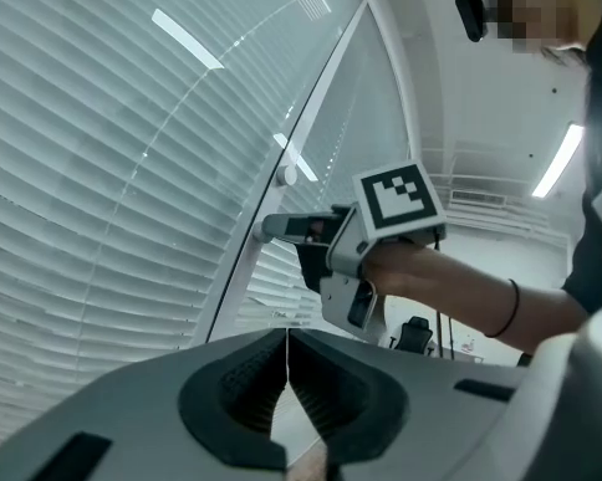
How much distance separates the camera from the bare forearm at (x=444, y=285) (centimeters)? The camera is 13.4 cm from the bare forearm at (x=444, y=285).
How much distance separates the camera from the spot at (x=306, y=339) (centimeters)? The camera is 8.8 cm from the spot at (x=306, y=339).
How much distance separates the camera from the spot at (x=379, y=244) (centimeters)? The camera is 16.0 cm from the spot at (x=379, y=244).
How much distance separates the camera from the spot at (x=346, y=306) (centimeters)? The camera is 16.4 cm from the spot at (x=346, y=306).
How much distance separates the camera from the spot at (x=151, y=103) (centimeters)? The camera is 13.5 cm from the spot at (x=151, y=103).
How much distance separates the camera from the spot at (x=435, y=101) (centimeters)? The camera is 196.7 cm from the spot at (x=435, y=101).
